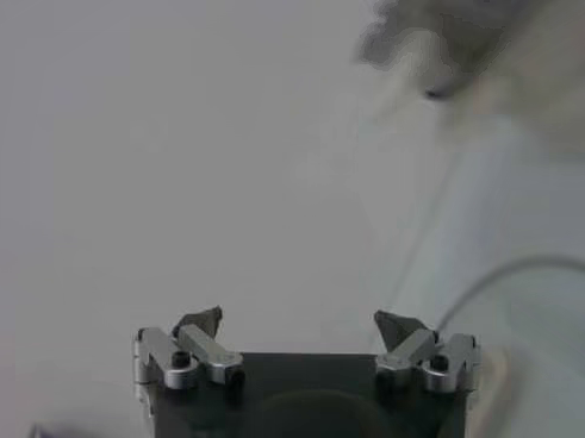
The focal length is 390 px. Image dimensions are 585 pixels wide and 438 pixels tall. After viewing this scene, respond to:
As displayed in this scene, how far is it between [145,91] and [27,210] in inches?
10.37

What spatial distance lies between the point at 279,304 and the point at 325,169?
22.5cm

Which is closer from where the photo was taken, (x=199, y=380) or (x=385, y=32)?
(x=199, y=380)

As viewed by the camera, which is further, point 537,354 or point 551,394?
point 537,354

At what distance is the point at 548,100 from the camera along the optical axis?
280 mm

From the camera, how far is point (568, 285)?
0.30 meters

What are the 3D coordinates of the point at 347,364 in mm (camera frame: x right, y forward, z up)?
(22, 161, -60)

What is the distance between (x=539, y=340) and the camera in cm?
31.3

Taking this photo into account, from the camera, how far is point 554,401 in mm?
281

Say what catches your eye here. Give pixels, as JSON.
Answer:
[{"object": "thin grey cable", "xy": [546, 261]}]

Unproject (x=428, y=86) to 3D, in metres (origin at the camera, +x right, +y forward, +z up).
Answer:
(0.105, 0.306, 0.103)

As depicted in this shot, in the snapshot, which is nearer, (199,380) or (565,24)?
(199,380)

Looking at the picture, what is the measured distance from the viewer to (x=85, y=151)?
59.0 cm

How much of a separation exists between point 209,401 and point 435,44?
0.810 feet

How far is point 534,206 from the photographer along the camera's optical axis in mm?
377

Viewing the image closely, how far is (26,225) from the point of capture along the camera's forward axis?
60.1 centimetres

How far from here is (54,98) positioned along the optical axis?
579mm

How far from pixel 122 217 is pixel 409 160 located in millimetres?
452
